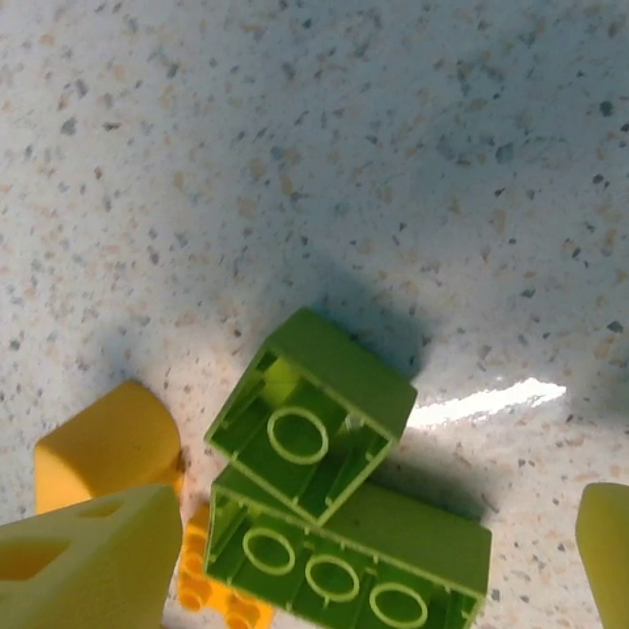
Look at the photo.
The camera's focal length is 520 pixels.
If the lime-green lego near (317,412) and the orange lego near (194,590) traded places, would the orange lego near (194,590) end up to the left or right of the lime-green lego near (317,412)?
=> right
For an observer opposite the camera and looking at it, does the lime-green lego near (317,412) appear to the left of the orange lego near (194,590)?
=> yes
If the true camera distance of the orange lego near (194,590) were mistakenly recorded as the distance of the lime-green lego near (317,412), would the recorded value for the lime-green lego near (317,412) be too low or too high?
=> too high
